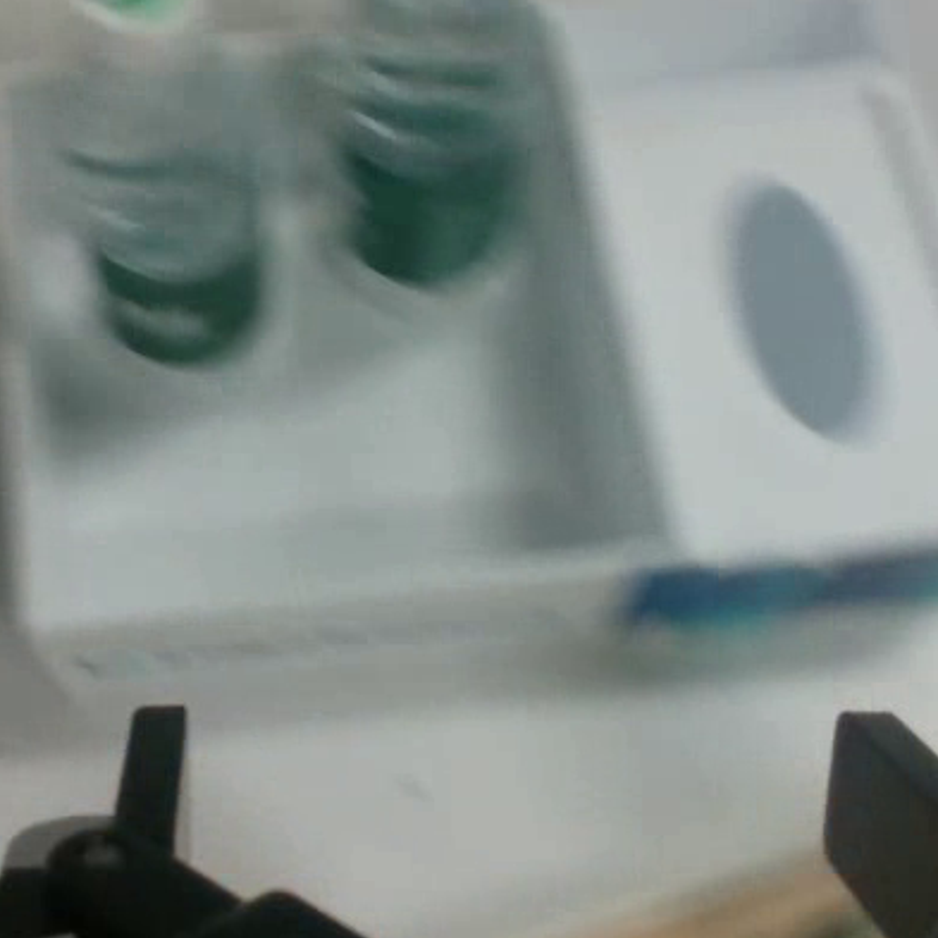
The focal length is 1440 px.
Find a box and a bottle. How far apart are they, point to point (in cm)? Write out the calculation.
Box: pixel (719, 402), depth ≈ 43.1 cm
Bottle: pixel (161, 192), depth ≈ 42.4 cm
Offset across the image ≈ 17.7 cm
Depth offset = 43.1 - 42.4 = 0.7 cm
Total distance = √(offset across the image² + depth offset²) = √(17.7² + 0.7²) = 17.7 cm
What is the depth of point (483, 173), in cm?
44.8
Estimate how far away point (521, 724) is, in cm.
47.8
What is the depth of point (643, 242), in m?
0.453
